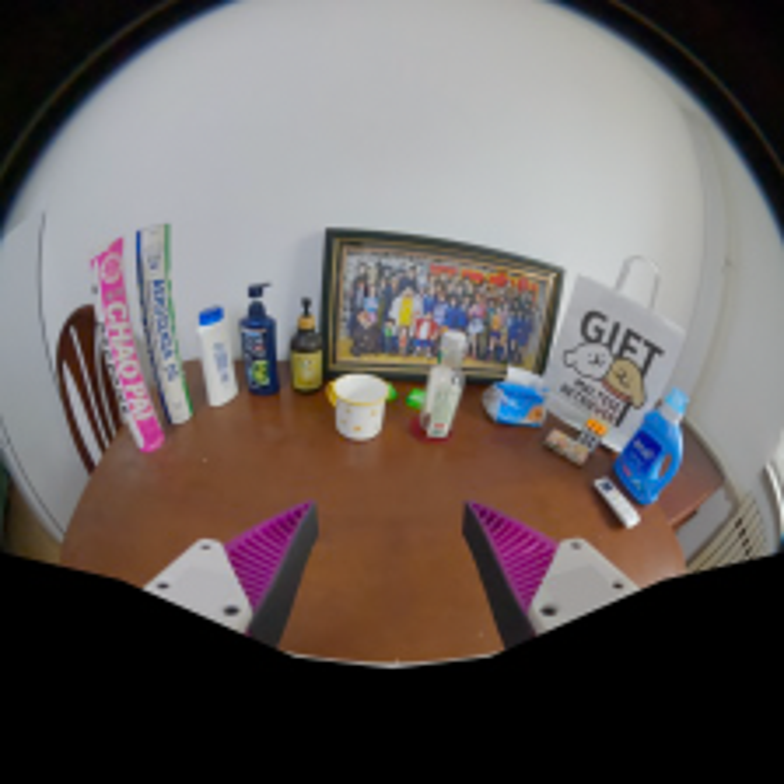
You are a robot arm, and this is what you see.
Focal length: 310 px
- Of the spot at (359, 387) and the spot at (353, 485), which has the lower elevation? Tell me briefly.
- The spot at (353, 485) is lower.
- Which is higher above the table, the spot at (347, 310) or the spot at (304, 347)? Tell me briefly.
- The spot at (347, 310) is higher.
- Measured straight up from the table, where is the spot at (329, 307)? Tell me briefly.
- It's 16.9 centimetres up.
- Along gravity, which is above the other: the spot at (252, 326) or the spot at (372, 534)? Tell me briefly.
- The spot at (252, 326) is higher.
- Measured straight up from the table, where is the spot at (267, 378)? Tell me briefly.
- It's 4.6 centimetres up.
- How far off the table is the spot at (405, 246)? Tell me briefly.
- It's 31.2 centimetres up.
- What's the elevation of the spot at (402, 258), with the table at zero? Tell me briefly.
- Its height is 28.2 centimetres.
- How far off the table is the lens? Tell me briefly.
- It's 38.3 centimetres up.
